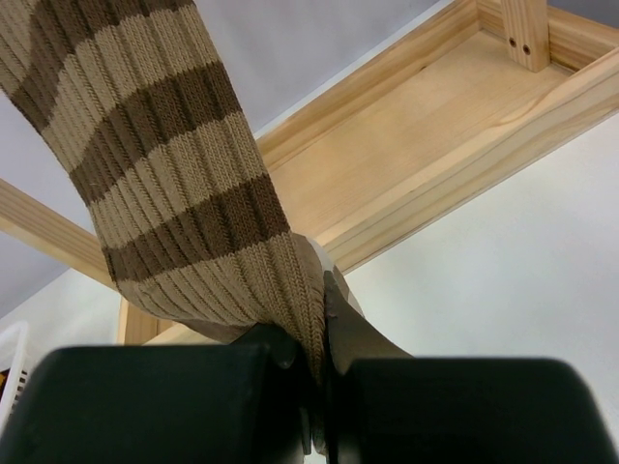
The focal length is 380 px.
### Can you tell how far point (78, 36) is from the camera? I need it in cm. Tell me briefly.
The camera sees point (78, 36) at a depth of 8.3 centimeters.

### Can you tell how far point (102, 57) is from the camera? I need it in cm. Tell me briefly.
The camera sees point (102, 57) at a depth of 8.1 centimeters.

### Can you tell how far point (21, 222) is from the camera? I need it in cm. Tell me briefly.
The camera sees point (21, 222) at a depth of 35.8 centimeters.

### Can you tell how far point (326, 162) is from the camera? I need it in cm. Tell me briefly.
The camera sees point (326, 162) at a depth of 48.5 centimeters.

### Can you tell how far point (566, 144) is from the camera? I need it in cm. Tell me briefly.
The camera sees point (566, 144) at a depth of 33.1 centimeters.

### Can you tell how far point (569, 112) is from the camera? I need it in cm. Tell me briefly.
The camera sees point (569, 112) at a depth of 31.0 centimeters.

